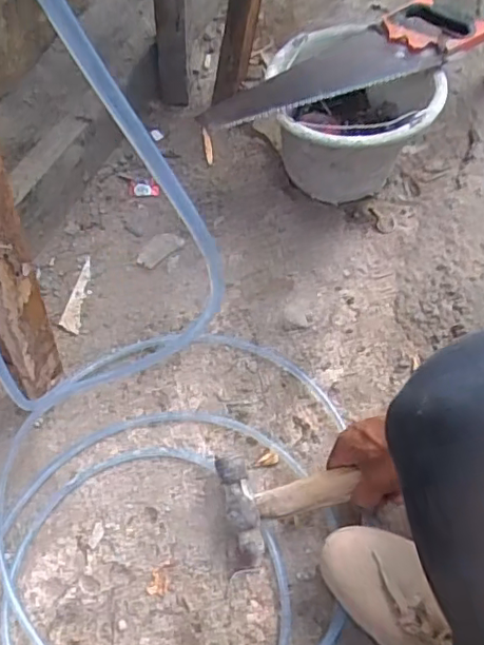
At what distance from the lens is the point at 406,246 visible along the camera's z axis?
36.79 inches

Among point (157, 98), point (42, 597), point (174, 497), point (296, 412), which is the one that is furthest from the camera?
point (157, 98)

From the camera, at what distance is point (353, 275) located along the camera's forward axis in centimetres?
90.6

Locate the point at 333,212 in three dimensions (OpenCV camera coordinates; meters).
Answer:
(0.146, -0.179, 0.990)

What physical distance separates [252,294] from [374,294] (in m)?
0.18

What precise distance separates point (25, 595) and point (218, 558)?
20.8 centimetres

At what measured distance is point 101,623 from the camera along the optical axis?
62.8cm

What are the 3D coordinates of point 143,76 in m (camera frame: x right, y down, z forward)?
(-0.168, -0.420, 1.014)

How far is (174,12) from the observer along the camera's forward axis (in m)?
0.95

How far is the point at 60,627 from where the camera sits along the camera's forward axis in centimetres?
61.8

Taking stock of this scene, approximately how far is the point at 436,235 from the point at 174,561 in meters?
0.59

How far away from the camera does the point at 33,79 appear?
813 millimetres

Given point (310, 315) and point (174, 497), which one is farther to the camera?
point (310, 315)

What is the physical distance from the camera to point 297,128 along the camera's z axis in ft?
2.69

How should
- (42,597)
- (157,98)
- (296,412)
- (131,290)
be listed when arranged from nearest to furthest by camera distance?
(42,597) → (296,412) → (131,290) → (157,98)

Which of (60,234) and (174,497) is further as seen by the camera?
(60,234)

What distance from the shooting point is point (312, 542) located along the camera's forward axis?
2.286 feet

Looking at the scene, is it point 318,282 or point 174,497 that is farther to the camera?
point 318,282

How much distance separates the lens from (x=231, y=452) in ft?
2.45

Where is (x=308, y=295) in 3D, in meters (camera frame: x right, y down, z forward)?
(0.093, -0.039, 0.875)

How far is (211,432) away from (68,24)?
1.898 feet

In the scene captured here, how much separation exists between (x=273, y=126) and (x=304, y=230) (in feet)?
0.71

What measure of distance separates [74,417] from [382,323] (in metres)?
0.43
